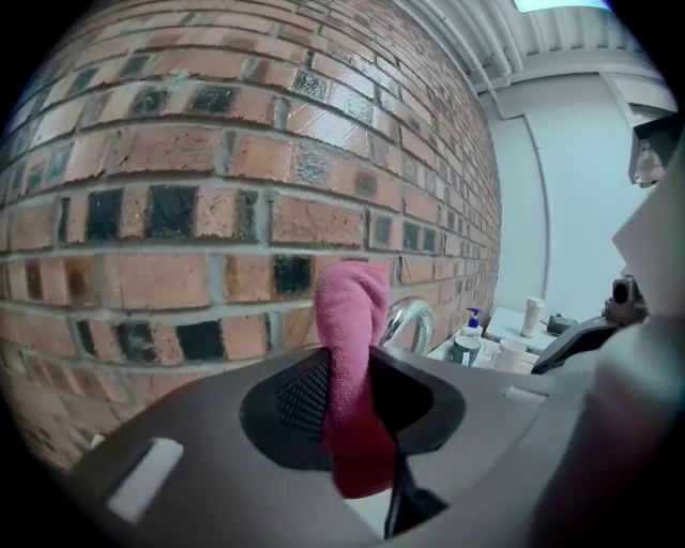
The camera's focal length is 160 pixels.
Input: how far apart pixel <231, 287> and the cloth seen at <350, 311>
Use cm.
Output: Around 11.4 centimeters.
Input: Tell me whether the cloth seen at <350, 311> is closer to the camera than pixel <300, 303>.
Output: Yes.
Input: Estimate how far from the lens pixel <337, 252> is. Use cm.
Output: Around 19.0 centimeters.
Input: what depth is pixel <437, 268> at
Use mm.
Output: Around 337 millimeters.
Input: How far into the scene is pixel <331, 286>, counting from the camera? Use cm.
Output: Around 10.7 centimeters.
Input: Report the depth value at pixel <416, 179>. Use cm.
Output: Around 25.7 centimeters.
